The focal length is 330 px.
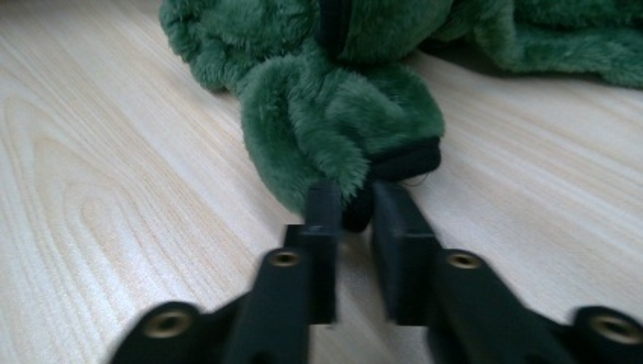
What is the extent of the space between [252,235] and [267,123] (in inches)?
1.77

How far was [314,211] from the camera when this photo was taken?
3.12 inches

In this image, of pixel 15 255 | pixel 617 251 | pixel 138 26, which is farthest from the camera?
pixel 138 26

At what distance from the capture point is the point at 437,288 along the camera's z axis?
0.063 metres

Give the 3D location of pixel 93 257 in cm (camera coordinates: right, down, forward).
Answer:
(-8.7, 2.9, 12.4)

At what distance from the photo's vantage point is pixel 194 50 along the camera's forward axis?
152mm

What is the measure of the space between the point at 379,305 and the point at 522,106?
0.105m

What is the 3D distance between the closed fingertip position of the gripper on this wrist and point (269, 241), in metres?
0.033

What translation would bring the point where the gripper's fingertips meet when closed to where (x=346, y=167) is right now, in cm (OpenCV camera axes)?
(-0.2, -1.1, -2.1)

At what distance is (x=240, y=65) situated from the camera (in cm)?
14.6

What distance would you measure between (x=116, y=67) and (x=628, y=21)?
0.250 m

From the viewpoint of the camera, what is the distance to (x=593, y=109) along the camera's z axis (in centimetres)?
13.6

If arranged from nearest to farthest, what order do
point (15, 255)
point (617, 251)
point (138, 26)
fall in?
point (617, 251), point (15, 255), point (138, 26)

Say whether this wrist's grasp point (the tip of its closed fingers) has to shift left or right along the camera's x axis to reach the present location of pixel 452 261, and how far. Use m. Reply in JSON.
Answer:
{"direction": "right", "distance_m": 0.018}

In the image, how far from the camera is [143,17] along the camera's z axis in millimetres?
204

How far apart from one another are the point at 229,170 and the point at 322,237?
79 millimetres

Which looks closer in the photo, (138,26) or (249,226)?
(249,226)

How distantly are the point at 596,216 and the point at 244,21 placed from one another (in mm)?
152

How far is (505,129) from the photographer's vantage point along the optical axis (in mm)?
136

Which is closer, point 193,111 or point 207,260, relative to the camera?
point 207,260

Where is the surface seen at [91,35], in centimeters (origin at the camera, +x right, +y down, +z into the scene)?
(-14.0, -8.9, 19.9)

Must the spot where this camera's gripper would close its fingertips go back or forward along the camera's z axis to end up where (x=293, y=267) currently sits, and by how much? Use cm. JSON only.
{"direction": "back", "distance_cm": 4.7}

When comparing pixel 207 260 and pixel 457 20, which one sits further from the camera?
pixel 457 20

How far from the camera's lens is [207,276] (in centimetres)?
11.6

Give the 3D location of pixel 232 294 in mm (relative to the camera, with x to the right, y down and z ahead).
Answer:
(-30, 38, 111)

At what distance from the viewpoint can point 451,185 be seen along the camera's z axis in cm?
12.6
